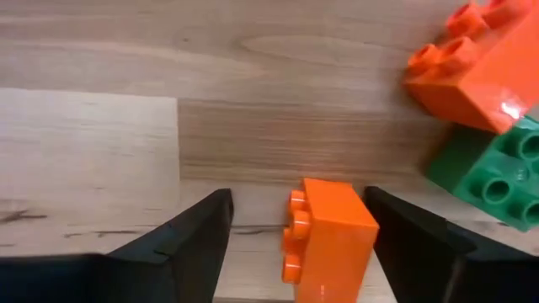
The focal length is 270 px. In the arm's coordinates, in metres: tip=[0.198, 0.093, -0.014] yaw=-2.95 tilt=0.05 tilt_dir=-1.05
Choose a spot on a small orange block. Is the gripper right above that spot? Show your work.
Small orange block: pixel (328, 240)
Where the gripper would land: (300, 199)
Gap right in the image: about 0.005 m
Gap up in the image: about 0.004 m
Image right, in the arm's axes = (cos(yaw), sin(yaw)) = (cos(-2.95), sin(-2.95)) = (-0.982, -0.190)
Image up, in the arm's axes = (-sin(yaw), cos(yaw)) = (0.190, -0.982)
Move = gap right * image right + gap up * image up = 0.005 * (-0.982, -0.190) + 0.004 * (0.190, -0.982) = (-0.004, -0.005) m
Target = tip + move = (0.198, 0.093) + (-0.004, -0.005) = (0.194, 0.088) m
Distance to move = sqrt((-0.004)^2 + (-0.005)^2) = 0.006 m
Lined up (within 0.02 m)? 0.006 < 0.02, so yes
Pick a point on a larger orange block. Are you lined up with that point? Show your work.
Larger orange block: pixel (472, 59)
Where the gripper would land: (300, 199)
Gap right in the image: about 0.039 m
Gap up in the image: about 0.053 m
Image right, in the arm's axes = (cos(yaw), sin(yaw)) = (cos(-2.95), sin(-2.95)) = (-0.982, -0.190)
Image up, in the arm's axes = (-sin(yaw), cos(yaw)) = (0.190, -0.982)
Move = gap right * image right + gap up * image up = 0.039 * (-0.982, -0.190) + 0.053 * (0.190, -0.982) = (-0.028, -0.059) m
Target = tip + move = (0.198, 0.093) + (-0.028, -0.059) = (0.170, 0.034) m
Distance to move = sqrt((-0.028)^2 + (-0.059)^2) = 0.065 m
Lined up (within 0.02 m)? 0.065 >= 0.02, so no
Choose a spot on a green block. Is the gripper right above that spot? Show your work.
Green block: pixel (497, 169)
Where the gripper would land: (300, 199)
Gap right in the image: about 0.061 m
Gap up in the image: about 0.020 m
Image right, in the arm's axes = (cos(yaw), sin(yaw)) = (cos(-2.95), sin(-2.95)) = (-0.982, -0.190)
Image up, in the arm's axes = (-sin(yaw), cos(yaw)) = (0.190, -0.982)
Move = gap right * image right + gap up * image up = 0.061 * (-0.982, -0.190) + 0.020 * (0.190, -0.982) = (-0.056, -0.031) m
Target = tip + move = (0.198, 0.093) + (-0.056, -0.031) = (0.142, 0.062) m
Distance to move = sqrt((-0.056)^2 + (-0.031)^2) = 0.064 m
Lined up (within 0.02 m)? 0.064 >= 0.02, so no
